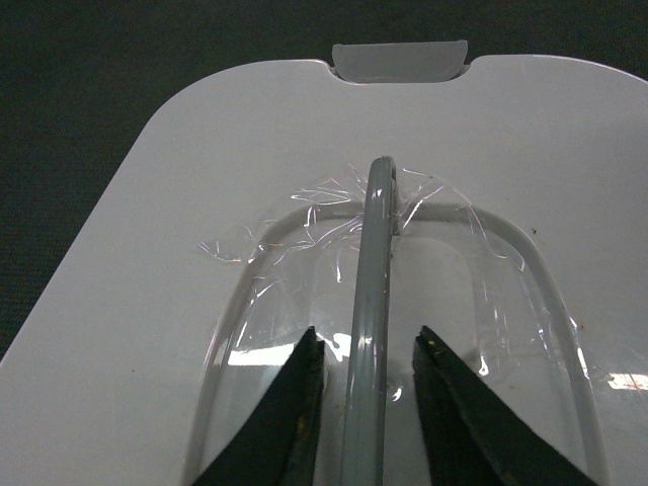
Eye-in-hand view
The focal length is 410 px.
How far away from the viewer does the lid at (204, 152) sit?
175 millimetres

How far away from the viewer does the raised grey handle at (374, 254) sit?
94 millimetres

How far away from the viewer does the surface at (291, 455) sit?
64 millimetres

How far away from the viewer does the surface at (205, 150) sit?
176 millimetres

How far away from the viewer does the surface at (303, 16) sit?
284 millimetres

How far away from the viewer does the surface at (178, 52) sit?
281 millimetres

